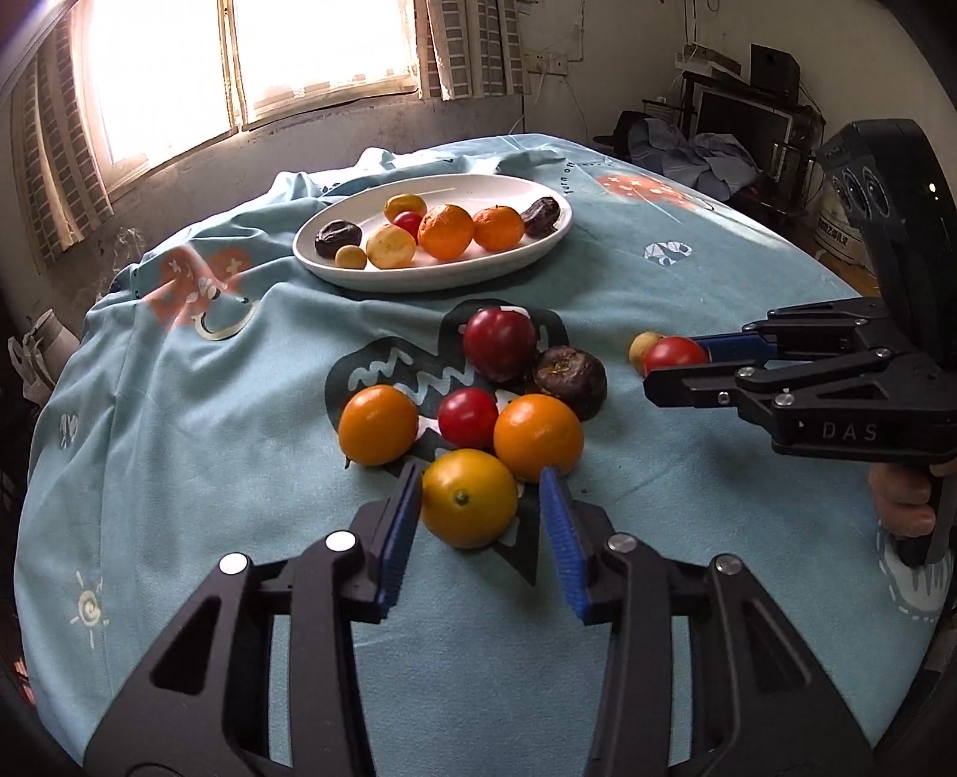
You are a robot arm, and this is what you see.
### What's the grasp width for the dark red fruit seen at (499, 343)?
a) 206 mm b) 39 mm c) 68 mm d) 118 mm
b)

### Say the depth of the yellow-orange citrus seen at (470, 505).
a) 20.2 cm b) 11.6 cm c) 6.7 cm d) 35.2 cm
b)

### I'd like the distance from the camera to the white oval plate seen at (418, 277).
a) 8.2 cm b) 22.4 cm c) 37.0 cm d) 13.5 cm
b)

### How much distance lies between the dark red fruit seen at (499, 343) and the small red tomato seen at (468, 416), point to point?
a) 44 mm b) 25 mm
a)

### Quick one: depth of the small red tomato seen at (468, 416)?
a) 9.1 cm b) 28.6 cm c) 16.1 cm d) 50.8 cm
c)

